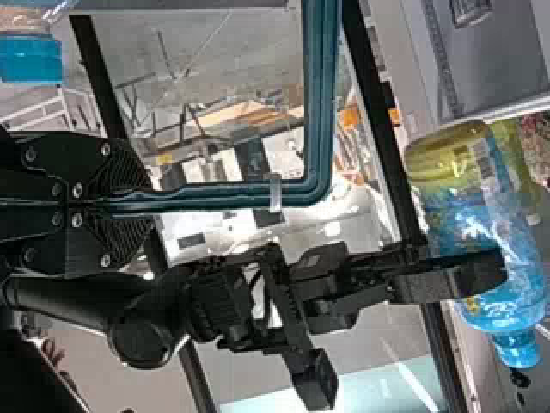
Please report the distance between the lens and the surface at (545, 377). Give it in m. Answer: 0.706 metres.
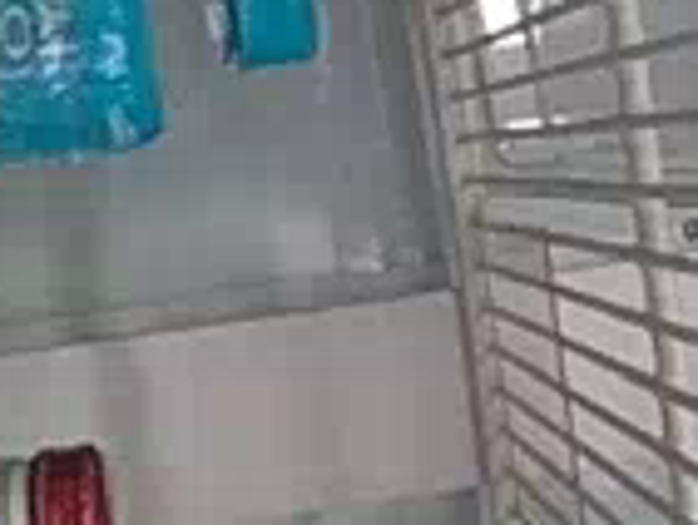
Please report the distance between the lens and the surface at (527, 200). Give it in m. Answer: 0.380 metres.
